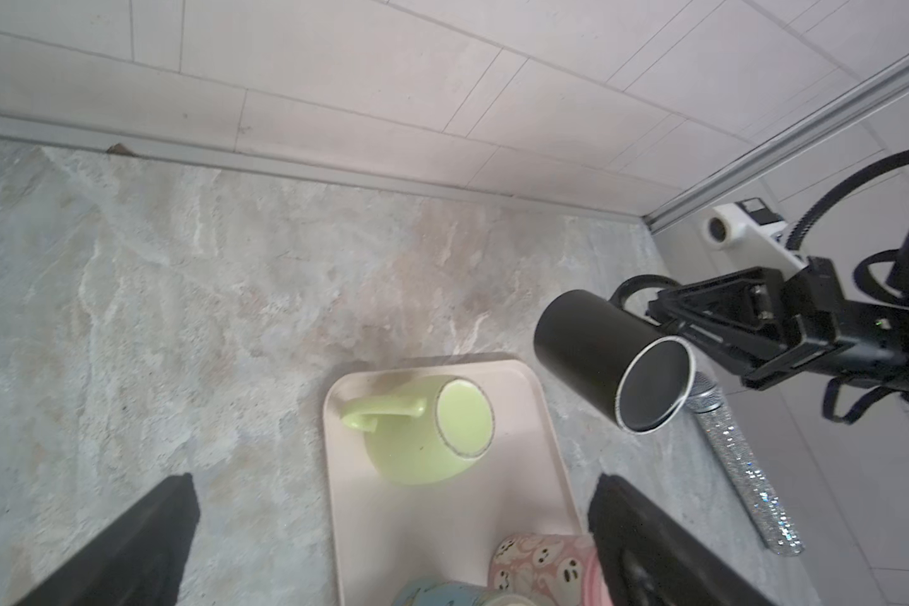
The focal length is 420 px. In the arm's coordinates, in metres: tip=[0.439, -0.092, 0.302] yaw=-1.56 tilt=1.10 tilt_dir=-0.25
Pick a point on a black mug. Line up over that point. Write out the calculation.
Black mug: at (627, 367)
Going straight down, the gripper lands at: (224, 525)
Gap right in the picture ≈ 0.244 m
Gap up in the picture ≈ 0.090 m
Picture right, in the arm's axes = (cos(yaw), sin(yaw)) = (cos(-1.56), sin(-1.56)) = (0.011, -1.000)
Picture up, in the arm's axes = (-sin(yaw), cos(yaw)) = (1.000, 0.011)
Move = gap right · picture right + gap up · picture up = 0.244 · (0.011, -1.000) + 0.090 · (1.000, 0.011) = (0.093, -0.243) m
New position = tip + move = (0.439, -0.092) + (0.093, -0.243) = (0.532, -0.335) m
Length of the move = √(0.093² + (-0.243)²) = 0.260 m
Already lined up (within 0.02 m)? 0.260 ≥ 0.02, so no
